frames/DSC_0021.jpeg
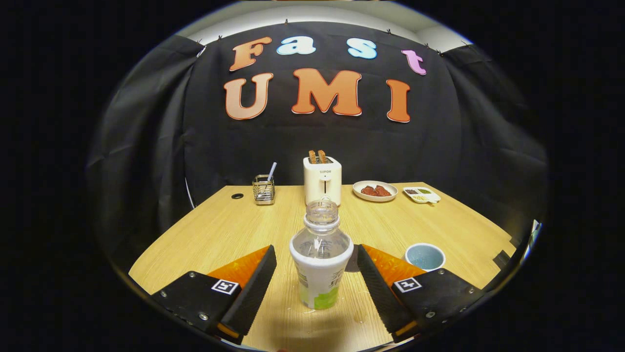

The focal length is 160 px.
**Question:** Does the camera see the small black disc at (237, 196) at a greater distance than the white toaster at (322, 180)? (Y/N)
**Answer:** Y.

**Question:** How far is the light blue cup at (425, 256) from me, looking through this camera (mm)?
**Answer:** 199

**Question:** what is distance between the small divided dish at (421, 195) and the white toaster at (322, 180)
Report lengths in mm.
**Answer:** 449

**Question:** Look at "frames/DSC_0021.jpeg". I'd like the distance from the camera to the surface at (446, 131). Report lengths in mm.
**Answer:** 756

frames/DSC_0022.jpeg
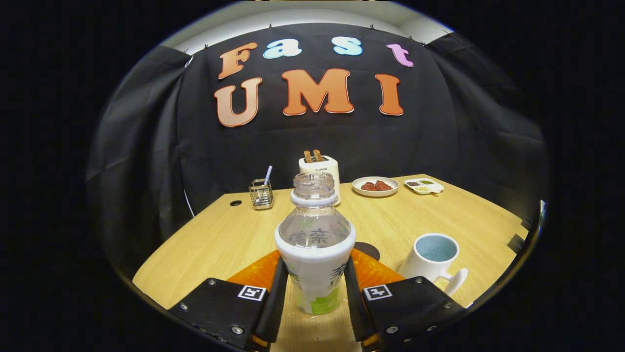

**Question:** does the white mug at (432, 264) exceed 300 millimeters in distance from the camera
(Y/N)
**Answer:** N.

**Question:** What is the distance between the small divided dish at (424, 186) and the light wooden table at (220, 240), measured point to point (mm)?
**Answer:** 750

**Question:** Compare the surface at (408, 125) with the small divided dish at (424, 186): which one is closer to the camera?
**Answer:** small divided dish at (424, 186)

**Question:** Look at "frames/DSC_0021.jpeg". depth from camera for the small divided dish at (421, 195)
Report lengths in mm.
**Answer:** 574

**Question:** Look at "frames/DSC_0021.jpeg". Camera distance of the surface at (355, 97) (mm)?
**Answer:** 666

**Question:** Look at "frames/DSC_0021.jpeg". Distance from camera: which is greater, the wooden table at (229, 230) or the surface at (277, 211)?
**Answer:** surface at (277, 211)

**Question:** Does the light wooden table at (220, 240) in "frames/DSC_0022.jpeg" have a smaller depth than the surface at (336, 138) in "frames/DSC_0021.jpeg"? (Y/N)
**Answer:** Y.

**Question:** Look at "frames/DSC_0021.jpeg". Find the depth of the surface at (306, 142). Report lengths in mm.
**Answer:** 728

